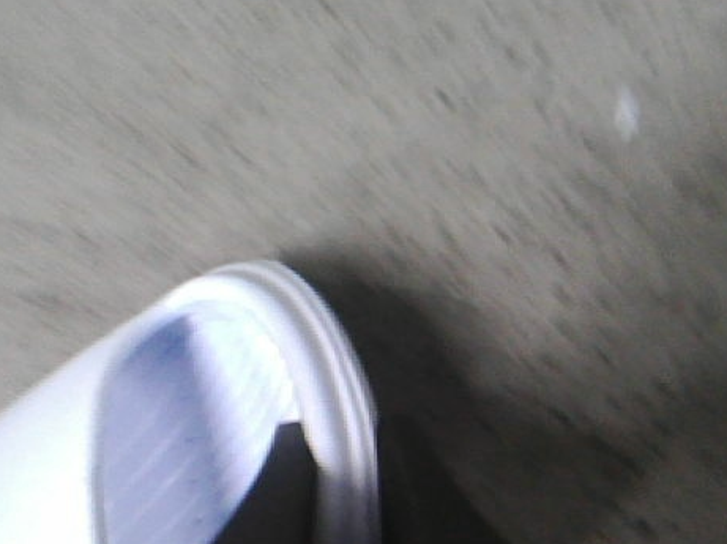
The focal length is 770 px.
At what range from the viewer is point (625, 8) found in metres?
0.14

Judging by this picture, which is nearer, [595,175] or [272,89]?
[595,175]

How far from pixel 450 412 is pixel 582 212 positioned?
47 millimetres

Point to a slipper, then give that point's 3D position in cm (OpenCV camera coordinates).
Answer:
[153, 461], at (-4.5, 4.1, 16.5)

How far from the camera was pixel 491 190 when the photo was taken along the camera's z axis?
6.12 inches

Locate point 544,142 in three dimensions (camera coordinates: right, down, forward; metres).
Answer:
(0.035, -0.025, 0.149)

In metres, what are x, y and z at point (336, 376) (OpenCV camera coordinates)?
(-0.004, 0.015, 0.114)

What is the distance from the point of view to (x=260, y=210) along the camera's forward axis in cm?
20.0

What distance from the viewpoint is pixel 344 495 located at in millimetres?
94

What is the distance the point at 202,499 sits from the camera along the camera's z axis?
6.52 inches

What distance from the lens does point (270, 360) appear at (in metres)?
0.16

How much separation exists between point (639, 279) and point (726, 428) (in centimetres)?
2.7

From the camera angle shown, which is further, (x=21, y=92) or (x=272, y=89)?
(x=21, y=92)

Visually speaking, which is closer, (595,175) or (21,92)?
(595,175)

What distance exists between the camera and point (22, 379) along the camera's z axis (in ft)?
0.89

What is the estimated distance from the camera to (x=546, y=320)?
0.474 ft

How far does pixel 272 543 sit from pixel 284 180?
12.7 cm

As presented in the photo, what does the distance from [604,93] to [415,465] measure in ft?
0.27
